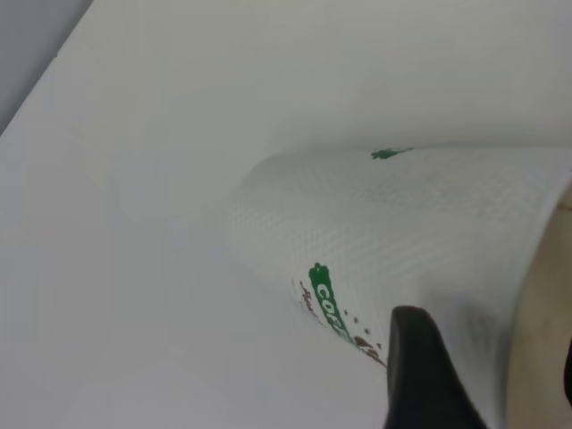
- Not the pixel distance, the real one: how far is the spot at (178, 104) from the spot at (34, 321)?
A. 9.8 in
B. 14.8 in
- A.
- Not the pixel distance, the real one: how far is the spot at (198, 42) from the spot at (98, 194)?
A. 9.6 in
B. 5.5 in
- B.
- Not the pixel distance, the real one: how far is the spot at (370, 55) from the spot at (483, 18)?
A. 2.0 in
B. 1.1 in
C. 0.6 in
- A.
